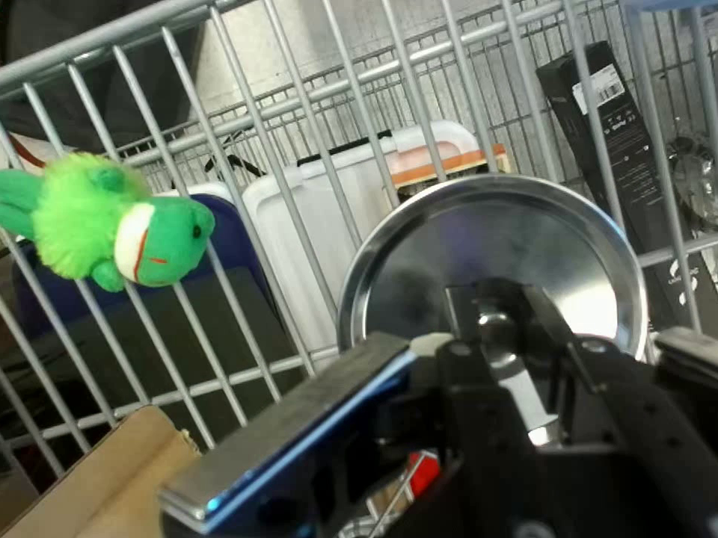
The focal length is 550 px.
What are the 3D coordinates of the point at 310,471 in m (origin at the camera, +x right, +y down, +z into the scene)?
(-0.008, 0.034, 0.094)

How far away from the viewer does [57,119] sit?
85.7cm

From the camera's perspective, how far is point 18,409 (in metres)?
0.279

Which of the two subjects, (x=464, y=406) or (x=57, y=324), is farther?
(x=57, y=324)

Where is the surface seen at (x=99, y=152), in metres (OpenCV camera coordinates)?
(-0.410, -0.185, 0.913)

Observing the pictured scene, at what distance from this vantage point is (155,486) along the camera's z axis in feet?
0.806

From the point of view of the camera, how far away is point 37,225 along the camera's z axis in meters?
0.214

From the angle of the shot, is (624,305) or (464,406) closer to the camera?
(464,406)

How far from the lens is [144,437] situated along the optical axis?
0.804ft

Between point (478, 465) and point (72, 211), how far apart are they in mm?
187

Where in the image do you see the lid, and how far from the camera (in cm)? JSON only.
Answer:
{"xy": [411, 262], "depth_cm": 19.1}

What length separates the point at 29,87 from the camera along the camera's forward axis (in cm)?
23.3

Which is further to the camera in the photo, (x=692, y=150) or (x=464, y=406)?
(x=692, y=150)

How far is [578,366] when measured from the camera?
120 millimetres

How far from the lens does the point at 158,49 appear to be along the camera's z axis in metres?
0.864

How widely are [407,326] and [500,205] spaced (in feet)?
0.178

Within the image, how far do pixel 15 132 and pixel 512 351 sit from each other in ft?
3.230

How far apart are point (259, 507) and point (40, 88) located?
229 mm
